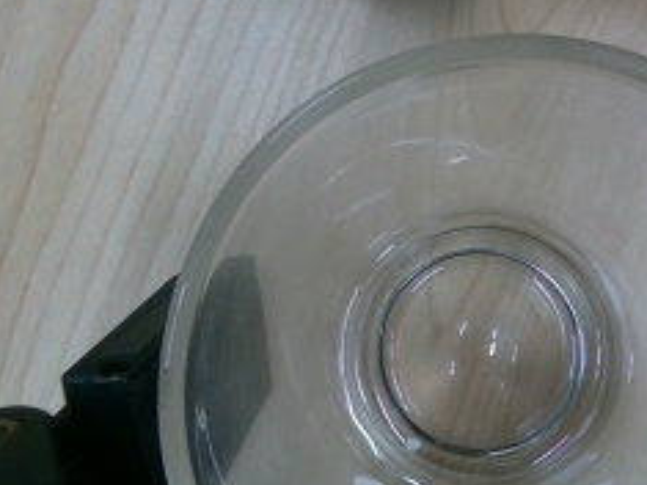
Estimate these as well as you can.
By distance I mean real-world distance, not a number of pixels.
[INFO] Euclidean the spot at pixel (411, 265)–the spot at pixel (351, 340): 2.1 cm
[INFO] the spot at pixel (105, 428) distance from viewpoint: 7.3 cm
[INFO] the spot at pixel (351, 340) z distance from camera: 13.1 cm
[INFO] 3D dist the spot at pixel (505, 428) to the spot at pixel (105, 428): 8.0 cm
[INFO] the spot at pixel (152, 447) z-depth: 7.4 cm
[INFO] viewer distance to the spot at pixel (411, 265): 13.2 cm
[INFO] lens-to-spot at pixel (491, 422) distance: 12.0 cm
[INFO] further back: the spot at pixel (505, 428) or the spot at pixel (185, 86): The spot at pixel (185, 86)
